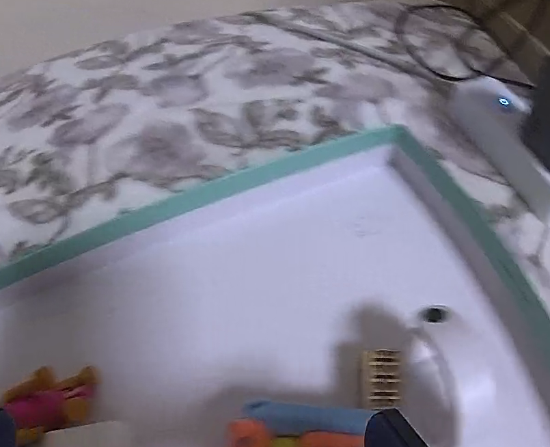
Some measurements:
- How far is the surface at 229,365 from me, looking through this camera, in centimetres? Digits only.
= 18.6
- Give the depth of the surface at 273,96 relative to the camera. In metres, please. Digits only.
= 0.309
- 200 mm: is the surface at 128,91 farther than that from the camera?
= Yes.
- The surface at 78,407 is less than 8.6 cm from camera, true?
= No.
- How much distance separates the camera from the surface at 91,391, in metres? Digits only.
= 0.176
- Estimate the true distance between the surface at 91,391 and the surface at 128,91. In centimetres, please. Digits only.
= 25.4
